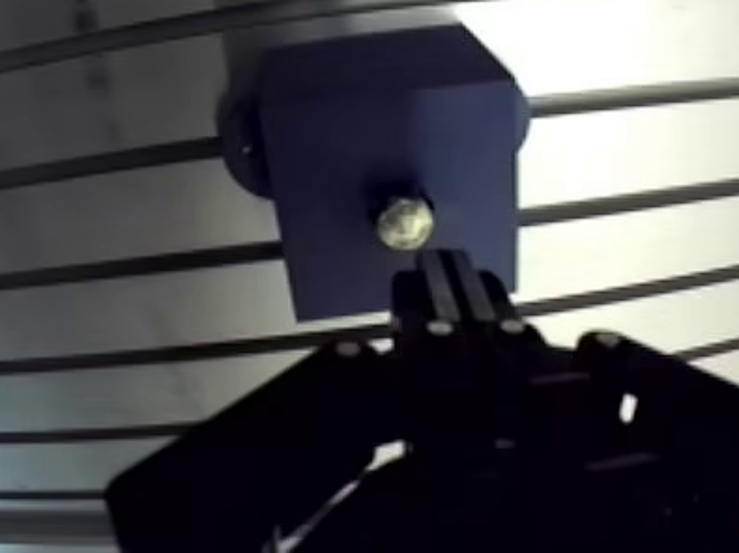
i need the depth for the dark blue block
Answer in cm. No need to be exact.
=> It's 20 cm away.
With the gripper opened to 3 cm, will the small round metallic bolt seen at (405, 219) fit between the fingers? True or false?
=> true
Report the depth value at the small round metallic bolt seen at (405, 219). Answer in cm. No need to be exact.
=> It's 21 cm away.
